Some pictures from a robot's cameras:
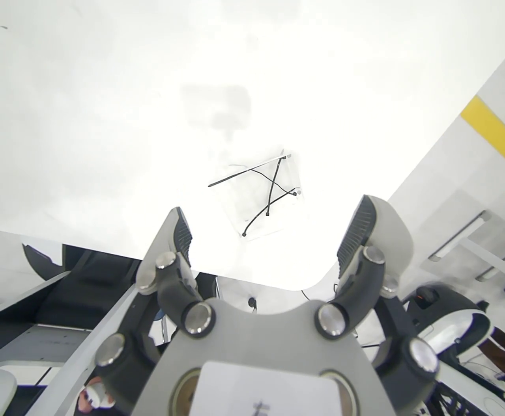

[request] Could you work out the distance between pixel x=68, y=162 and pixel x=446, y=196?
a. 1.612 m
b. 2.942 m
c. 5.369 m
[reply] a
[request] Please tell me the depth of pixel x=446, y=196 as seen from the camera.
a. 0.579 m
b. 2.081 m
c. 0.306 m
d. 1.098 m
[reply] d
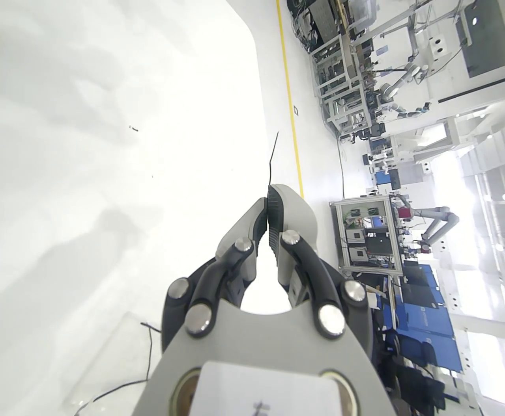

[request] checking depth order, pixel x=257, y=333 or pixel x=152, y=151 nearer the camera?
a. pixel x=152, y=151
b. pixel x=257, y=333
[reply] b
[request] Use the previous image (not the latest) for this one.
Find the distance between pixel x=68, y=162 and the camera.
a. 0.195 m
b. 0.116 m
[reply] a
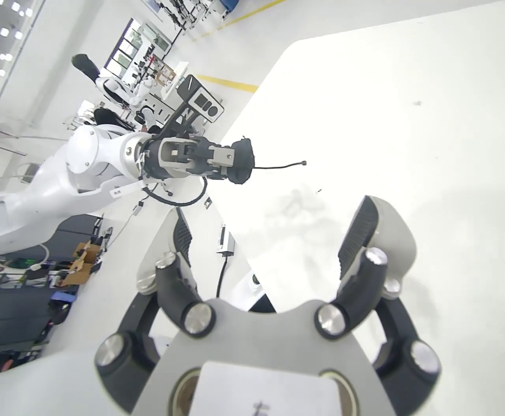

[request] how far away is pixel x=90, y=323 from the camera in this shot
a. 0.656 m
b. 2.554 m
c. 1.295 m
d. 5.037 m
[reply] b
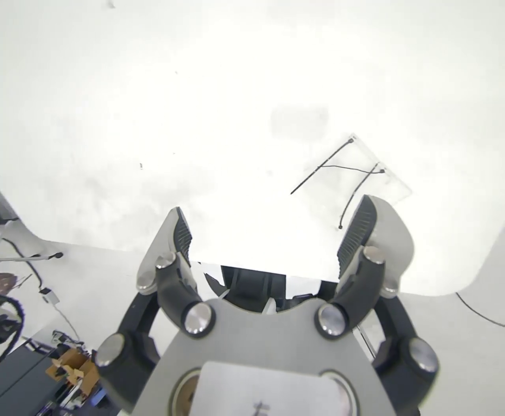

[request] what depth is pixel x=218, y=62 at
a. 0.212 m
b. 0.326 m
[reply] a
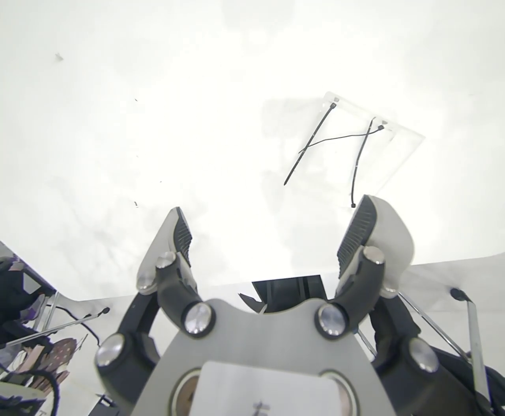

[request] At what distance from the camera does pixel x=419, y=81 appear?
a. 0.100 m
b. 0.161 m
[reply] b
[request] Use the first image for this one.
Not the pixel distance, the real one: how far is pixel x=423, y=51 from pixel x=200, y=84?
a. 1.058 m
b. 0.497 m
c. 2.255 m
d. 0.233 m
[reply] d
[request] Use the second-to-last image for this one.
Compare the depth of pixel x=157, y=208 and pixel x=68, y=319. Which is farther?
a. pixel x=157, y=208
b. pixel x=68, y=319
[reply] b
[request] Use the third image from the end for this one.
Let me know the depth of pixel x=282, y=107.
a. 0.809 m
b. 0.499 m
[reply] b
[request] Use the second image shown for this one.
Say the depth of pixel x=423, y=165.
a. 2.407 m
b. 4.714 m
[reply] b
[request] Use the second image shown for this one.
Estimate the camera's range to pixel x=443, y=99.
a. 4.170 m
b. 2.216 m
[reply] a
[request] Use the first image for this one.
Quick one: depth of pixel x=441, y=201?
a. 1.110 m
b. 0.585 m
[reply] a
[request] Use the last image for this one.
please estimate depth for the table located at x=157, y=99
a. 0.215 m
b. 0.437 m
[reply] a
